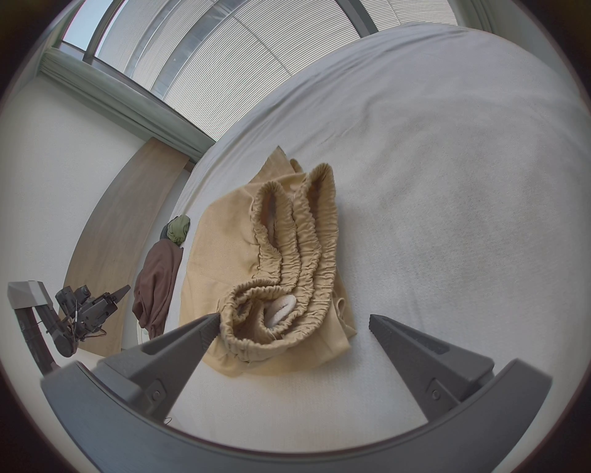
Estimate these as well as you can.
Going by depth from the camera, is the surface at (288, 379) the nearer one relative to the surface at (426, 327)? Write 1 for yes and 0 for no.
0
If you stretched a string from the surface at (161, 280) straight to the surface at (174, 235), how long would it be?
Straight line: 15.3 cm.
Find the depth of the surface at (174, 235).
44.6 cm.
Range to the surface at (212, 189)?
Close to 43.7 cm.
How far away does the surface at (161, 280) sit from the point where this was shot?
37.0 cm.
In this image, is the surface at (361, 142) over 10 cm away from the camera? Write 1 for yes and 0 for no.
1
